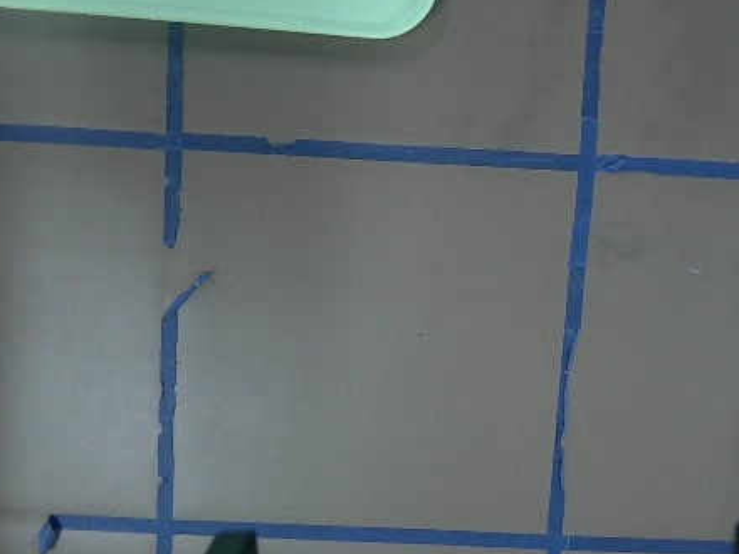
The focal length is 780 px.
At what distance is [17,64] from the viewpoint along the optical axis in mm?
465

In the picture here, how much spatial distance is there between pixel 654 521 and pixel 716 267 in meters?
0.166

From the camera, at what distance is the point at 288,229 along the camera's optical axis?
0.471 metres

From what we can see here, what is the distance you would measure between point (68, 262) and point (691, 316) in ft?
1.242

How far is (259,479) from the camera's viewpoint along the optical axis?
19.46 inches

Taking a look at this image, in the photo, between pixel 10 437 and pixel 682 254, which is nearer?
pixel 682 254

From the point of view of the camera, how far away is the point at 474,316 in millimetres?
473

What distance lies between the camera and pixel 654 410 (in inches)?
18.77

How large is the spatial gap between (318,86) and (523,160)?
0.128m

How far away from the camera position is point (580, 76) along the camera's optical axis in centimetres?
45.0

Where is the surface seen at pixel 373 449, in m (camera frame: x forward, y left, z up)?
(0.488, -0.003, -0.107)

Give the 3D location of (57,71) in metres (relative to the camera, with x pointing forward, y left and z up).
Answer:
(0.464, 0.179, 0.119)

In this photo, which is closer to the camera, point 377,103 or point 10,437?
point 377,103

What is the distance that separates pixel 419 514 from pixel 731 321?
0.229m

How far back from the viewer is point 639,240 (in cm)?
46.2

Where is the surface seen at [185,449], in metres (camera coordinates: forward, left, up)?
(0.493, 0.113, -0.106)

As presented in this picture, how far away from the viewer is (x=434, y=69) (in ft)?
1.488

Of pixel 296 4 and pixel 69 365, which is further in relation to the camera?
pixel 69 365

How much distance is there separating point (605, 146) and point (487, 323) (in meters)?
0.127

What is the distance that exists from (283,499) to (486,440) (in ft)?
0.434

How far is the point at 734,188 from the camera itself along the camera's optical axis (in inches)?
17.91
